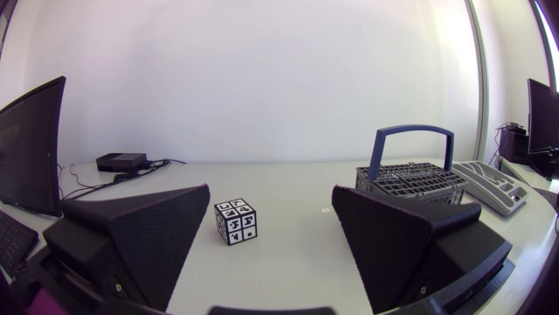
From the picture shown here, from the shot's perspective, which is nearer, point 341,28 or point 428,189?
point 428,189

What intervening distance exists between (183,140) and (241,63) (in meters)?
0.40

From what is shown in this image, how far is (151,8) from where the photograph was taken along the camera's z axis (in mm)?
646

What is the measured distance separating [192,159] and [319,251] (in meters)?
0.68

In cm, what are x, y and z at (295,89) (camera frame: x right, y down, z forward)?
(9.7, -21.1, 76.4)

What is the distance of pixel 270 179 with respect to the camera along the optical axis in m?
0.63

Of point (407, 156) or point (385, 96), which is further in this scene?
point (407, 156)

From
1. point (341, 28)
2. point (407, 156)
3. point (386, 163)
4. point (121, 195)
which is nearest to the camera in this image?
point (121, 195)

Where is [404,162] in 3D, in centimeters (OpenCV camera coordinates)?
(61.6, 9.0, 76.2)

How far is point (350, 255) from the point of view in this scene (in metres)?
0.28

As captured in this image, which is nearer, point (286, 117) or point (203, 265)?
point (203, 265)

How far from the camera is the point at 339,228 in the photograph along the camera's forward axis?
359 mm

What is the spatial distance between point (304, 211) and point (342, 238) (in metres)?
0.13

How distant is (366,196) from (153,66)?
92.4 centimetres

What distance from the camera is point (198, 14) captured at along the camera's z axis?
674mm

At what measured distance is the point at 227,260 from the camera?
0.28 meters

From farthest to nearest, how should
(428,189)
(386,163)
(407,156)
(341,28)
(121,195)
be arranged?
(407,156) > (386,163) > (341,28) > (121,195) > (428,189)

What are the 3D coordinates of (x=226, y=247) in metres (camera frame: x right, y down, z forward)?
(-0.080, 0.187, 0.315)

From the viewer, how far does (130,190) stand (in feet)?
1.66

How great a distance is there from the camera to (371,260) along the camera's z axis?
0.06 metres

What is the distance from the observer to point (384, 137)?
28.1cm

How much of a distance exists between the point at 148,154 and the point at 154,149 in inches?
1.88

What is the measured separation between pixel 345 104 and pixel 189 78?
2.154 feet
